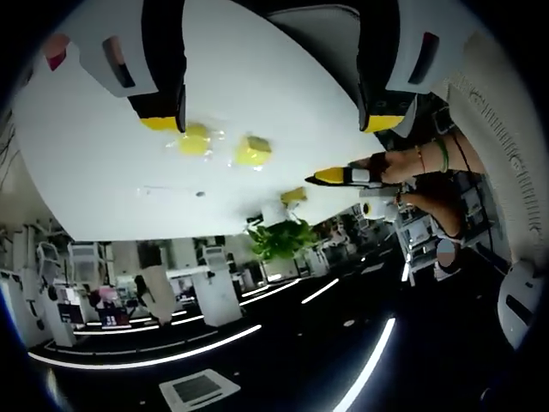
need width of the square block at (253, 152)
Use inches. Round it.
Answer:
4 inches
